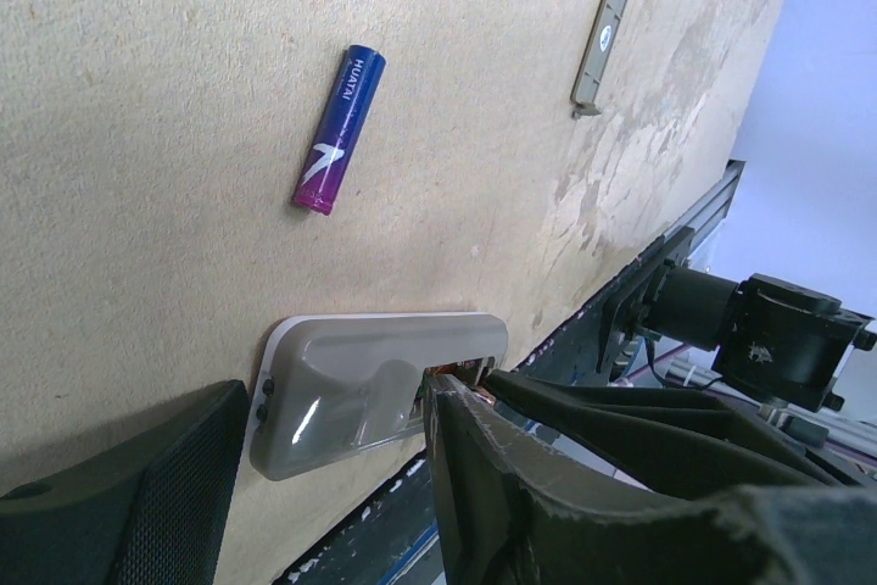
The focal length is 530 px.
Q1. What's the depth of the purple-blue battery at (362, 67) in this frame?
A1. The depth is 13.1 cm.

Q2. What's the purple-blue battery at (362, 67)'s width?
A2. 1.0 cm or so.

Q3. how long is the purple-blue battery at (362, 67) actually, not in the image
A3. close to 4.2 cm

